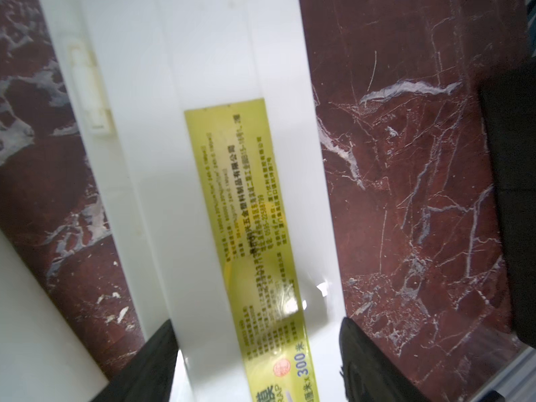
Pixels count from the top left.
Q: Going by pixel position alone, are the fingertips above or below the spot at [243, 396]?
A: Above.
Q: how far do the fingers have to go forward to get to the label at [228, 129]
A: 2.2 cm.
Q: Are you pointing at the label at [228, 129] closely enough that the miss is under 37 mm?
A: No.
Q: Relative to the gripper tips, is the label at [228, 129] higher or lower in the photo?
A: Higher.
